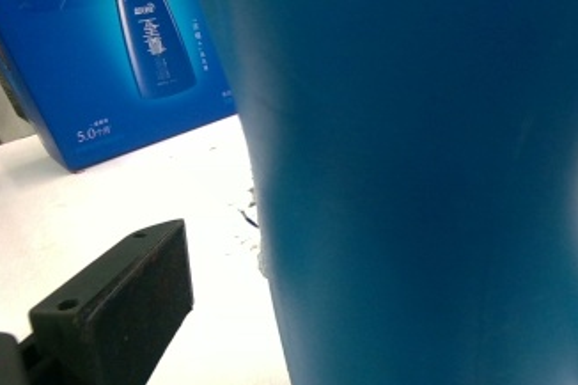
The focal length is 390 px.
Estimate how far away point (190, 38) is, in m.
0.425
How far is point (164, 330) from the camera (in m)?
0.084
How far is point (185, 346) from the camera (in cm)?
17.7
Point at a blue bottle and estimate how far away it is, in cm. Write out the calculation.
Pixel: (158, 57)
Edge pixels: (129, 52), (179, 37)
Apparent size = √((179 - 129)² + (52 - 37)²) = 52 px
Actual size ≈ 5.6 cm
Depth = focal length × actual size / apparent size = 390 × 5.6 / 52 = 42.0 cm
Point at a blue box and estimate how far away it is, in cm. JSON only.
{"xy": [109, 64], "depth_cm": 37.7}
